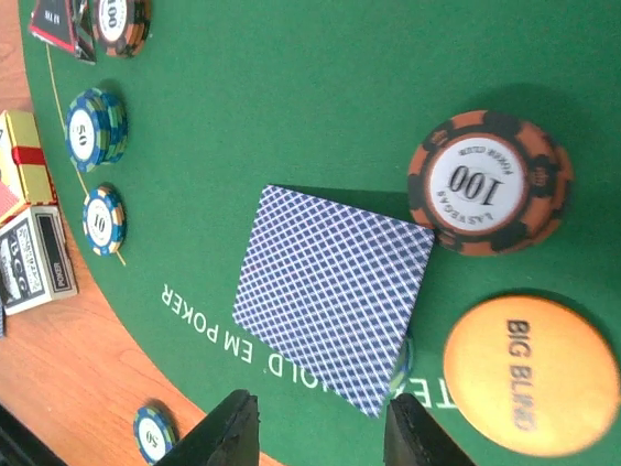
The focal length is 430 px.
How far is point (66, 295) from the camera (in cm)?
29.4
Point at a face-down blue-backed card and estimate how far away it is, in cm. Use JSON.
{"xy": [331, 293], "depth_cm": 15.0}
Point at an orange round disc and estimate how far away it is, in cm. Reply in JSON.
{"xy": [531, 376], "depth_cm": 12.6}
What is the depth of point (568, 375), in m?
0.120
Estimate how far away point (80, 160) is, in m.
0.238
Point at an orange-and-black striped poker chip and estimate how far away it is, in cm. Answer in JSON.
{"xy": [488, 182], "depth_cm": 11.7}
